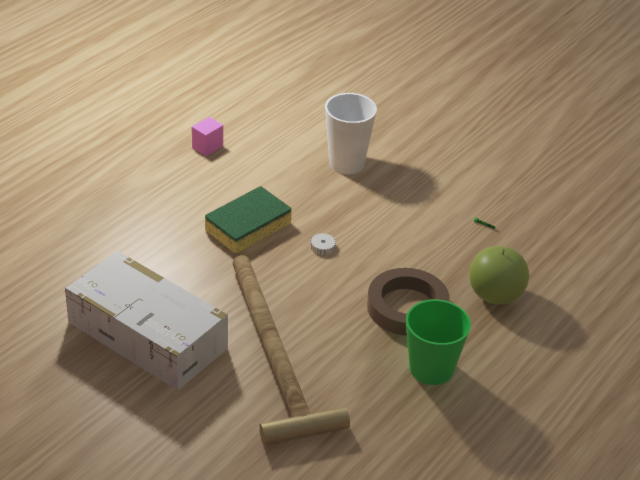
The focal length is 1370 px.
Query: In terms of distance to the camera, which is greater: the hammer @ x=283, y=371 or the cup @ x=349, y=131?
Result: the cup
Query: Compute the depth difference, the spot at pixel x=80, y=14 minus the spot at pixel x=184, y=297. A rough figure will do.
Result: 0.6m
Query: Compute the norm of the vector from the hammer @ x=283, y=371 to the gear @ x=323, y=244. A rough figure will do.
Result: 0.3m
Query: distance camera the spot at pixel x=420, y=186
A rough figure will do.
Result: 2.1m
